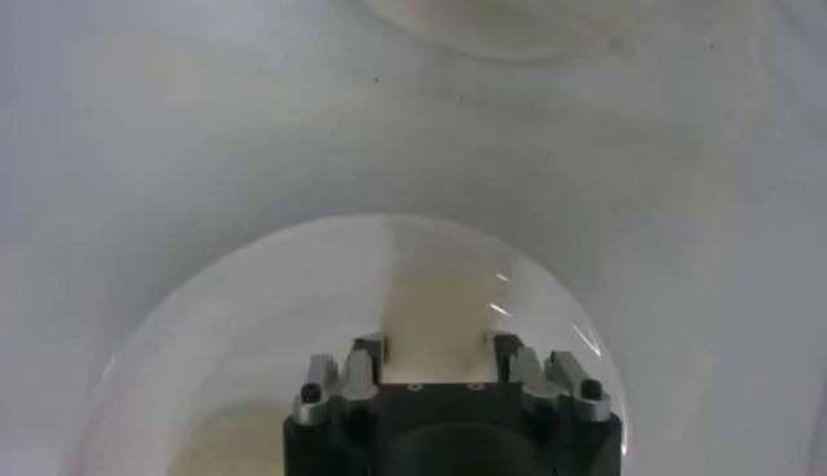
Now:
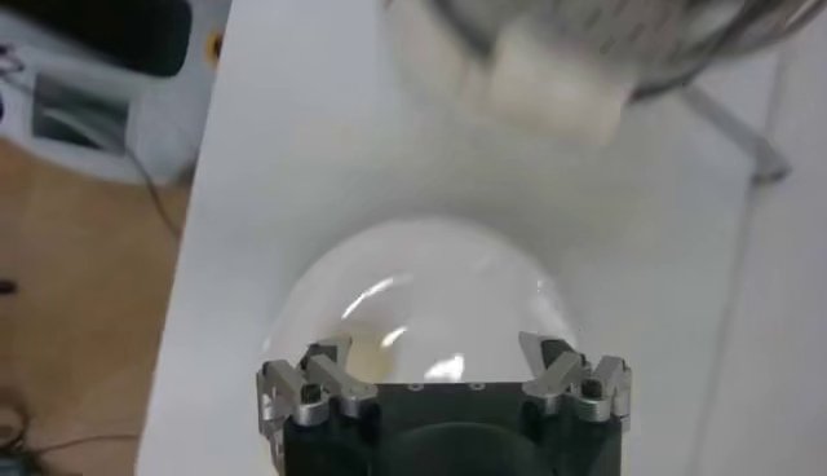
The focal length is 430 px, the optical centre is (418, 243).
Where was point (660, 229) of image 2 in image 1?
[739, 210]
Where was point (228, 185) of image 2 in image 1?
out of view
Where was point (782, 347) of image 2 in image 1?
out of view
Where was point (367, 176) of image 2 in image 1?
[251, 153]
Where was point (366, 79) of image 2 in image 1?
out of view
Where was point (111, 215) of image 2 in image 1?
hidden
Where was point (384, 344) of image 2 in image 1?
hidden
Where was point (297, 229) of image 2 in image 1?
[130, 256]
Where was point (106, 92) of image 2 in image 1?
out of view
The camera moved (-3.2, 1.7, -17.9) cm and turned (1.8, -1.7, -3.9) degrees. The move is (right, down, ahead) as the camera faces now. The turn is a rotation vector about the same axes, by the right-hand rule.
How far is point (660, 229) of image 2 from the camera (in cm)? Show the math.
Match in image 1: (739, 210)
Lens distortion: small
With the camera's turn undone = (739, 210) rotated by (-1.8, 1.7, 3.9) degrees = (760, 246)
Shift in x = 760 - 660 = 100 px
Pixels from centre = 760 - 418 = 342 px
Depth = (focal length * move right - pixels from centre * move ahead) / shift = (430 * (-3.2) - 342 * (-17.9)) / 100 = (-1376 - (-6121.8)) / 100 = 4745.8 / 100 = 47.5 cm
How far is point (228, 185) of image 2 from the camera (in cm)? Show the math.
Match in image 1: out of view, so can't triangulate
Depth: about 39.9 cm
